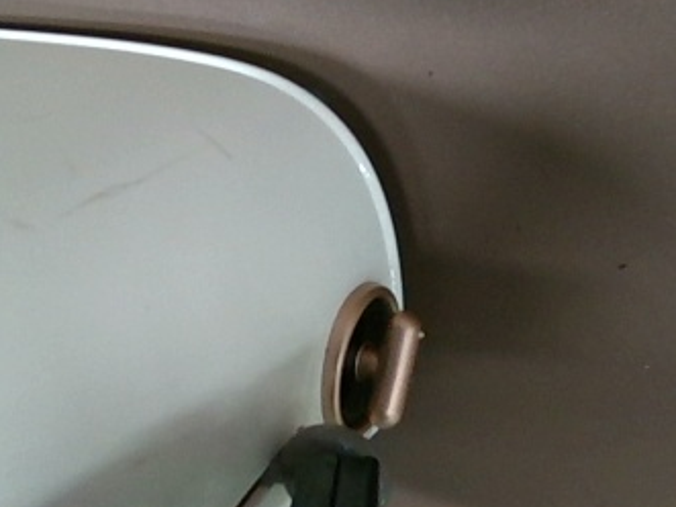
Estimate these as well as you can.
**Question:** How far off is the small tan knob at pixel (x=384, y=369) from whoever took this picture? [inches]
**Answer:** 7.8 inches

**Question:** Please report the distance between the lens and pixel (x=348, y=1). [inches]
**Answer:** 7.9 inches

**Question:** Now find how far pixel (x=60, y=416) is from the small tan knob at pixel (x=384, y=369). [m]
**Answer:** 0.088 meters

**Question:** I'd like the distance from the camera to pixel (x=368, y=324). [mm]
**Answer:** 200 millimeters

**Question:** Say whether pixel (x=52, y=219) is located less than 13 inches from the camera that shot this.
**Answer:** Yes

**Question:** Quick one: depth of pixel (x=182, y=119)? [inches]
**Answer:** 7.1 inches

